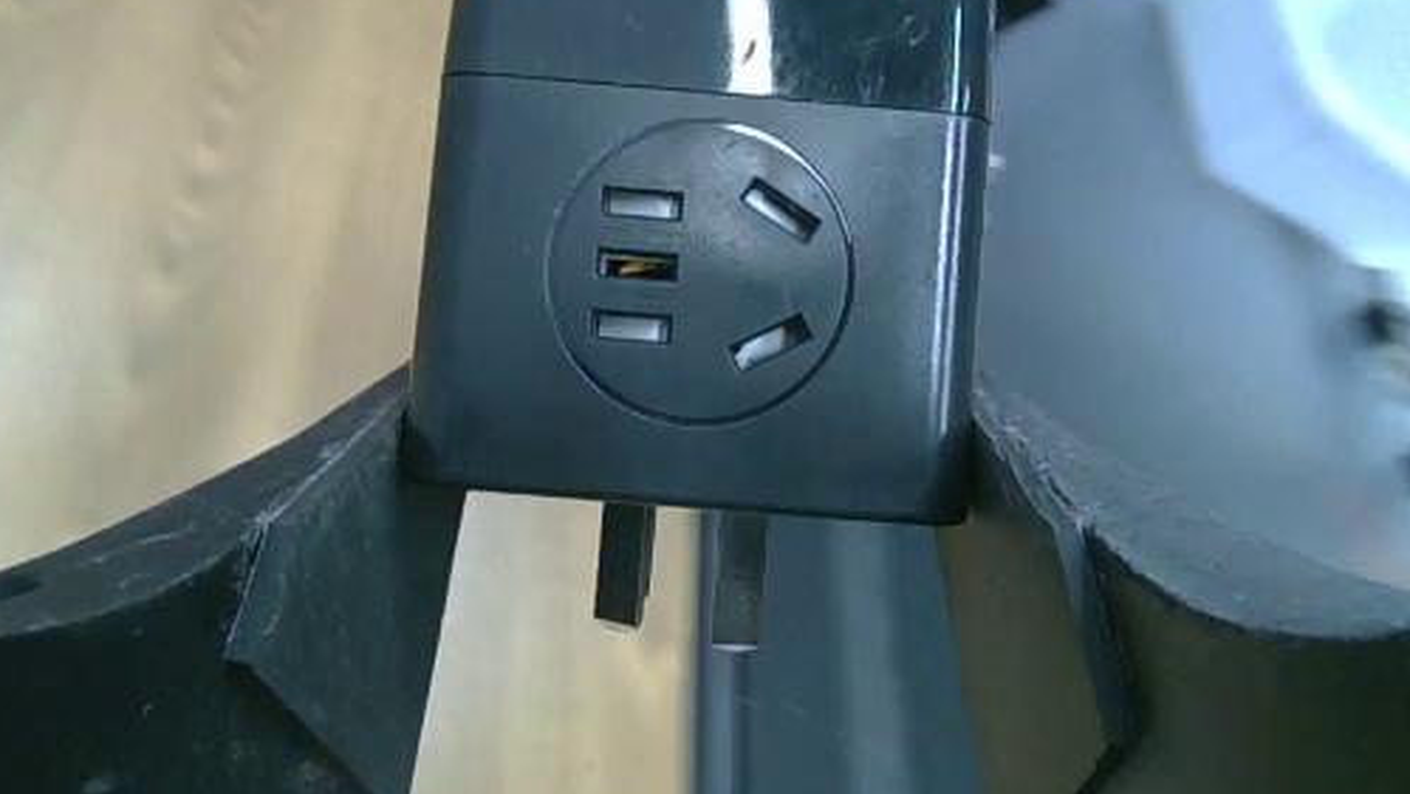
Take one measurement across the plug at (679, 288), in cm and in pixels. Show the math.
Actual span ≈ 5.7 cm
Edge pixels: (424, 268), (973, 311)
Apparent span = sqrt((973 - 424)^2 + (311 - 268)^2) = 551 px
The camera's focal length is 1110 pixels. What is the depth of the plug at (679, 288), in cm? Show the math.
Depth = focal length * actual span / apparent span = 1110 * 5.7 / 551 = 11.5 cm
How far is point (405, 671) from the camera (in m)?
0.117
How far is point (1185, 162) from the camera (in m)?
0.743
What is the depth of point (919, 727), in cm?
40.6
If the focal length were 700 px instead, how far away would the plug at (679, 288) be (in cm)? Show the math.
Depth = focal length * actual span / apparent span = 700 * 5.7 / 551 = 7.2 cm
